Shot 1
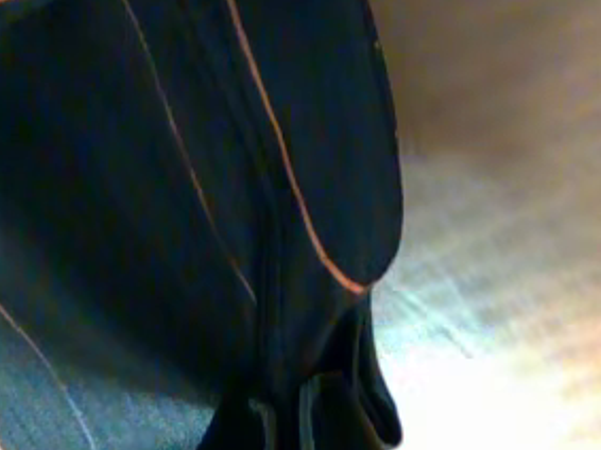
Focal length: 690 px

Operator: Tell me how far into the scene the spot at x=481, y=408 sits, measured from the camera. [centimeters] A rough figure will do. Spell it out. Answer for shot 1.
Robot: Eleven centimetres
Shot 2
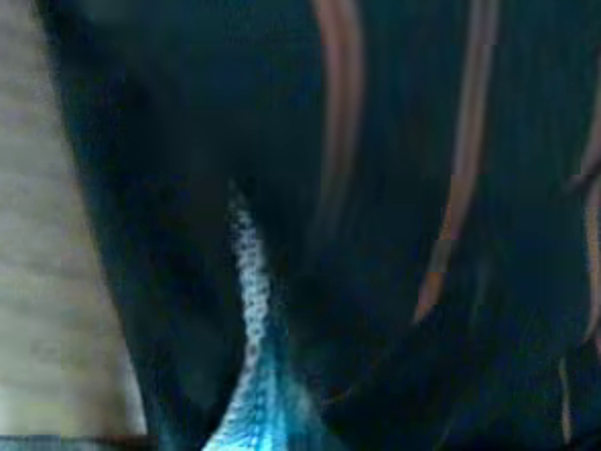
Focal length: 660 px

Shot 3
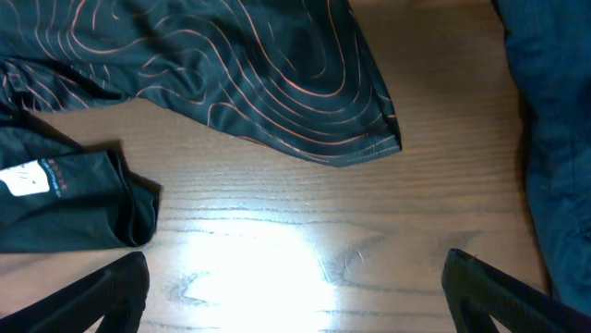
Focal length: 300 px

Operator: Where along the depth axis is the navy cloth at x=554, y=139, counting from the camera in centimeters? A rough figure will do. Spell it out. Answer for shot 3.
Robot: Twenty-one centimetres
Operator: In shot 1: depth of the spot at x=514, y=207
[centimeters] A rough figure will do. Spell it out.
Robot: Nine centimetres
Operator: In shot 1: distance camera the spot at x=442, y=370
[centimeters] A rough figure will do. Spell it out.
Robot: Ten centimetres
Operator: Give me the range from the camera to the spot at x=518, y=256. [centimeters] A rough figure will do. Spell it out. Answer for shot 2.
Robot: Nine centimetres
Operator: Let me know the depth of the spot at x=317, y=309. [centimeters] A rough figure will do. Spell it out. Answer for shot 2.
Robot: Nine centimetres
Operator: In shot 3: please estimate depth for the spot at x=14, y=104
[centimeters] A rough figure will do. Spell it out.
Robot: Twenty-five centimetres
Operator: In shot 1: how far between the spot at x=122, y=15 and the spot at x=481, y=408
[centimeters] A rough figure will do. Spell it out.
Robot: Eight centimetres
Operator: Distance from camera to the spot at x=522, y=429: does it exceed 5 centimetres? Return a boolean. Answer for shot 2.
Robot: True
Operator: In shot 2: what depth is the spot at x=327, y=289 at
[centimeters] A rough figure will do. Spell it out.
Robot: Nine centimetres
